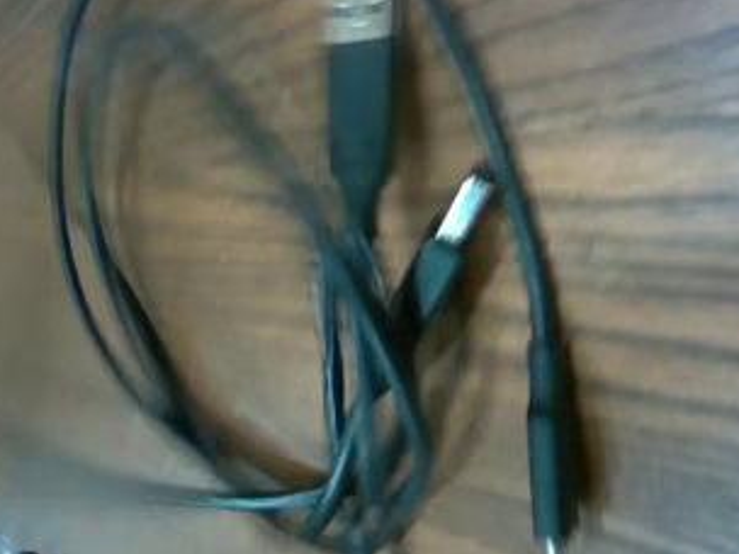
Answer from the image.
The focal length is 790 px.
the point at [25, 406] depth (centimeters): 33.5
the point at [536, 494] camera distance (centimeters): 14.7
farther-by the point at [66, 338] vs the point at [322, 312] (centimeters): 10.2
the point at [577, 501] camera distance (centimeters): 14.9
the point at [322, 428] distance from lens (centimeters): 19.5
